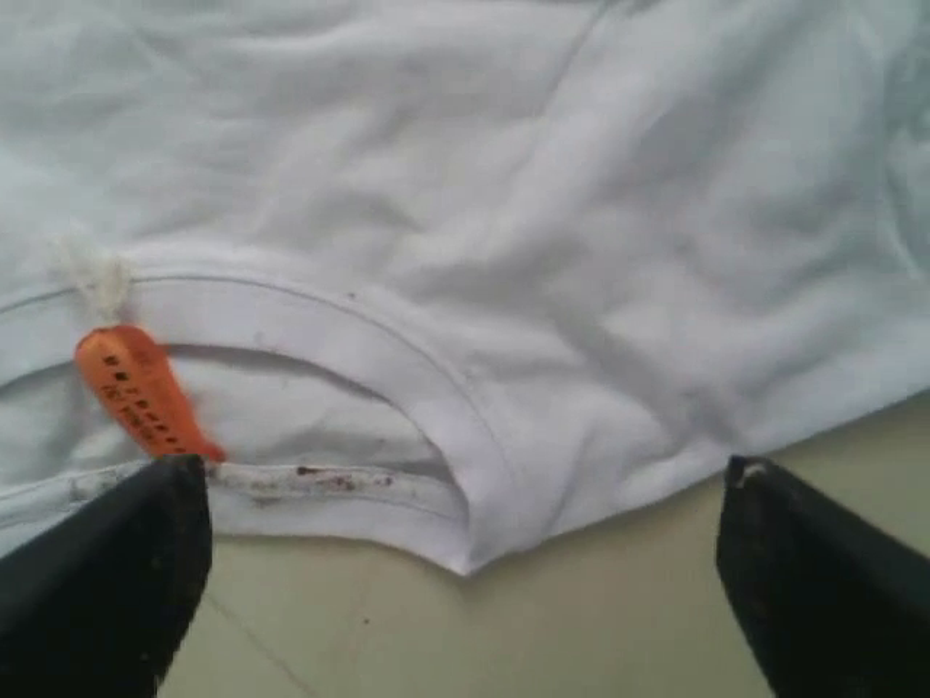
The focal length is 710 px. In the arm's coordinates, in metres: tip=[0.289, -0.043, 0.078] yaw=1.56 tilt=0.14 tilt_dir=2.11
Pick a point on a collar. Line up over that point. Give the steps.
Collar: pixel (365, 351)
Going straight down, the gripper lands at: (428, 332)
Offset right in the picture ≈ -0.019 m
Offset up in the picture ≈ -0.004 m
Picture right, in the arm's axes = (cos(yaw), sin(yaw)) = (cos(1.56), sin(1.56)) = (0.011, 1.000)
Picture up, in the arm's axes = (-sin(yaw), cos(yaw)) = (-1.000, 0.011)
Move = offset right × picture right + offset up × picture up = -0.019 × (0.011, 1.000) + (-0.004) × (-1.000, 0.011) = (0.004, -0.019) m
Goal = tip + move = (0.289, -0.043) + (0.004, -0.019) = (0.293, -0.062) m
Distance to move = √(0.004² + (-0.019)²) = 0.019 m
Already lined up (within 0.02 m)? 0.019 < 0.02, so yes
